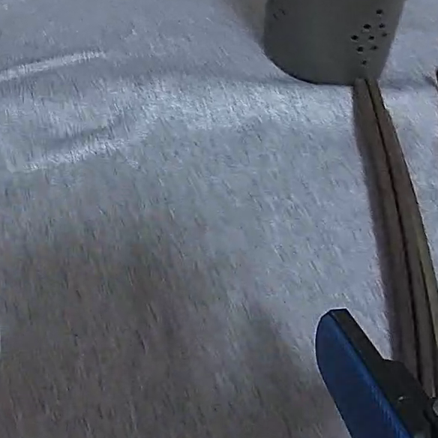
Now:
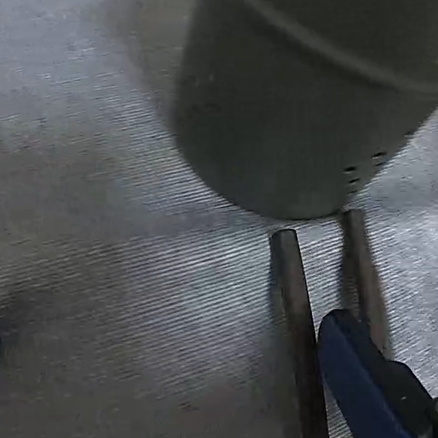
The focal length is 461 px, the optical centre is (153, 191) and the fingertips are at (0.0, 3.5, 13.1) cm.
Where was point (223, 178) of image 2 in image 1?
[291, 58]
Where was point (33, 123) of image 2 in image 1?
[185, 39]
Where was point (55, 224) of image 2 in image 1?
[201, 78]
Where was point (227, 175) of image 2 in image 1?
[293, 55]
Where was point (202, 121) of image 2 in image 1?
[278, 22]
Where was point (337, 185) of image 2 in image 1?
[349, 51]
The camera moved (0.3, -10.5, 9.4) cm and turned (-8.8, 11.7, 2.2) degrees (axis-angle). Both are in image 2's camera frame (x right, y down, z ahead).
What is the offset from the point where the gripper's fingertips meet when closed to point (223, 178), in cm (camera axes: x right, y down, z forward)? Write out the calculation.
In image 1: (291, 58)
Lens distortion: large, but it mostly cancels out here
Corrected for the turn = (291, 58) rotated by (8.8, -11.7, -2.2) degrees = (191, -20)
Disparity in y = -20 - 178 = -198 px
Pixels from centre = -20 - 191 = -211 px
Depth = (focal length · move down - pixels from centre · move ahead) / disparity = (461 · (-10.5) - (-211) · 9.4) / (-198) = (-4840.5 - (-1983.4)) / (-198) = -2857.1 / (-198) = 14.4 cm
Right of the camera = (x - centre x) · depth / focal length = (223 - 153) · 14.4 / 461 = 2.2 cm
Down from the camera = (y - centre y) · depth / focal length = (178 - 191) · 14.4 / 461 = -0.4 cm
Offset = (right, down, depth) - fingertips = (2.2, -0.4, 14.4) - (0.0, 3.5, 13.1) = (2.2, -3.9, 1.3) cm
If I closed now, would that point be between the fingertips? no
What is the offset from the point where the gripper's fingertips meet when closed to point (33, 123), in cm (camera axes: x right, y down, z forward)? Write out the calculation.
In image 1: (185, 39)
Lens distortion: small
Corrected for the turn = (185, 39) rotated by (8.8, -11.7, -2.2) degrees = (81, -46)
Disparity in y = -46 - 123 = -169 px
Pixels from centre = -46 - 191 = -237 px
Depth = (focal length · move down - pixels from centre · move ahead) / disparity = (461 · (-10.5) - (-237) · 9.4) / (-169) = (-4840.5 - (-2227.8)) / (-169) = -2612.7 / (-169) = 15.5 cm
Right of the camera = (x - centre x) · depth / focal length = (33 - 153) · 15.5 / 461 = -4.0 cm
Down from the camera = (y - centre y) · depth / focal length = (123 - 191) · 15.5 / 461 = -2.3 cm
Offset = (right, down, depth) - fingertips = (-4.0, -2.3, 15.5) - (0.0, 3.5, 13.1) = (-4.0, -5.8, 2.4) cm
If I closed now, would that point be between the fingertips? no
